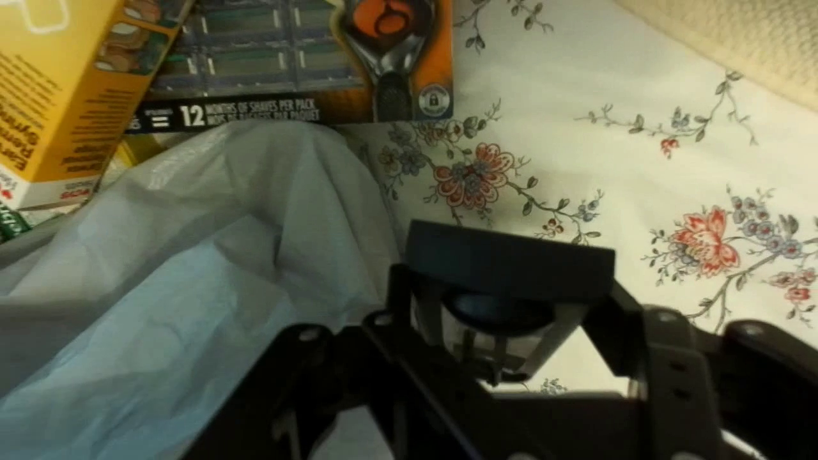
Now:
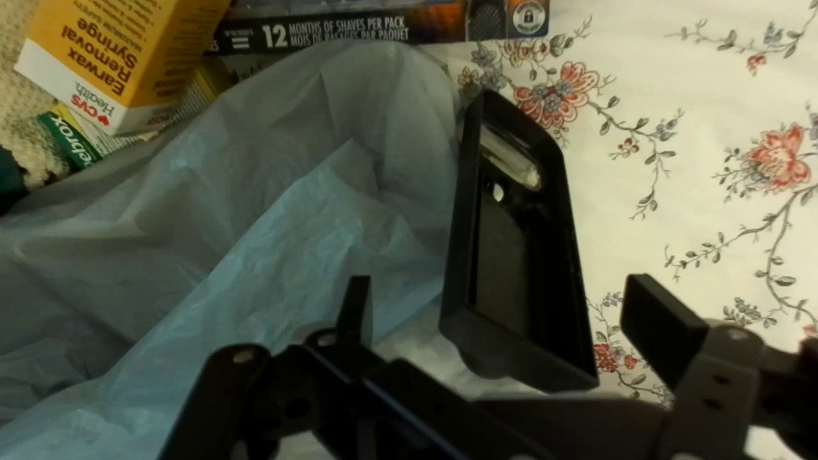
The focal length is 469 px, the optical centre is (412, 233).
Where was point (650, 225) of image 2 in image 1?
hidden
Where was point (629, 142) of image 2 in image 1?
[552, 222]
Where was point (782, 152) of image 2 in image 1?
[707, 235]
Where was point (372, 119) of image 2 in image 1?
[276, 196]
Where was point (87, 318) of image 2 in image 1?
out of view
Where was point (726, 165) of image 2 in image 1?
[653, 246]
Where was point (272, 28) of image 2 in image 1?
[190, 108]
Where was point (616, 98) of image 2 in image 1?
[534, 179]
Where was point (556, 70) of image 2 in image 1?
[471, 151]
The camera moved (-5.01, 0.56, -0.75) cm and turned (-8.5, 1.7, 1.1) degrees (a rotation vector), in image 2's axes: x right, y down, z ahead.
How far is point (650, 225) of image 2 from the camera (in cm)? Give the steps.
Match in image 1: hidden, so can't triangulate
Depth by eye ≈ 26.2 cm
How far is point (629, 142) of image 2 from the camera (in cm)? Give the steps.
Match in image 1: (552, 222)
Lens distortion: small
Without the rotation = (552, 222) rotated by (8.5, -1.7, -1.1) degrees = (538, 149)
Disparity in x = 538 - 629 = -91 px
Pixels from centre = 538 - 412 = 126 px
Depth = (focal length × move right - pixels from centre × move ahead) / disparity = (469 × (-5.01) - 126 × (-0.75)) / (-91) = (-2349.69 - (-94.5)) / (-91) = -2255.19 / (-91) = 24.8 cm
